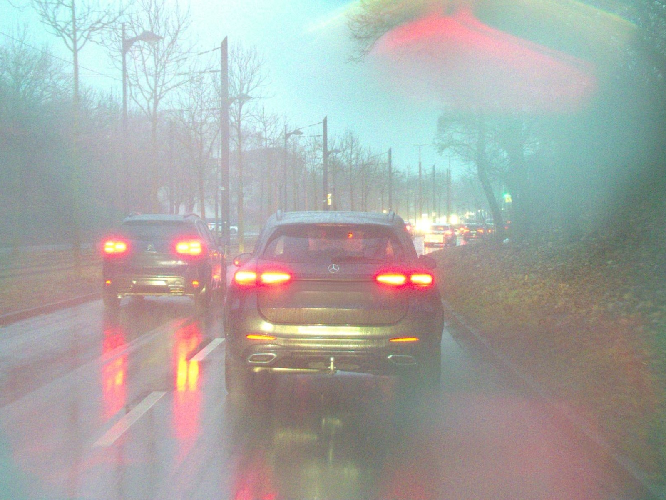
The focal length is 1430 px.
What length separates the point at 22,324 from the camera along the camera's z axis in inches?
809

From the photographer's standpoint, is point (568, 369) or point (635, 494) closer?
point (635, 494)

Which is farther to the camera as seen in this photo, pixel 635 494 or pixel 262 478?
pixel 262 478

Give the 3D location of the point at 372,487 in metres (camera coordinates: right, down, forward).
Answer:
(0.31, 1.84, 11.14)

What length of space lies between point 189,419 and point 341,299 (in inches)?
59.1

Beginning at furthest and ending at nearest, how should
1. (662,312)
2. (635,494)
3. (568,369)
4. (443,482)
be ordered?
(662,312) > (568,369) > (443,482) > (635,494)

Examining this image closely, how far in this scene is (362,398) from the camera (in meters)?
11.2

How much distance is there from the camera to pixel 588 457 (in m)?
9.41

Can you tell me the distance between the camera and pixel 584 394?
37.1 ft

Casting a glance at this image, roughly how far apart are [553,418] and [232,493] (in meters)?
2.55

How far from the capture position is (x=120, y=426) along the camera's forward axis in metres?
10.9

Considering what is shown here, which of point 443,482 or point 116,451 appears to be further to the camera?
point 443,482

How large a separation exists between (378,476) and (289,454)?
0.72m

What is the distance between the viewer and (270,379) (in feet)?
36.8

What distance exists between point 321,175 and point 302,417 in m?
1.89

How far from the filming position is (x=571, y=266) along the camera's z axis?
942 inches

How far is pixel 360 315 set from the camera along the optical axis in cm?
1125

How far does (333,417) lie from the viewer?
36.6 feet

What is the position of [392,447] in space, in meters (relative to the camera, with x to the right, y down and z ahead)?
(0.46, 1.53, 11.17)

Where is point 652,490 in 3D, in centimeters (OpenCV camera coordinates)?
(172, 129, 768)

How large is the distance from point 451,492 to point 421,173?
8.14ft

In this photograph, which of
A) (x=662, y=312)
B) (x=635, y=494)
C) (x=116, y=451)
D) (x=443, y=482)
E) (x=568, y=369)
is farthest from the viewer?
(x=662, y=312)

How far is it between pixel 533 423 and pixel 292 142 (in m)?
2.88
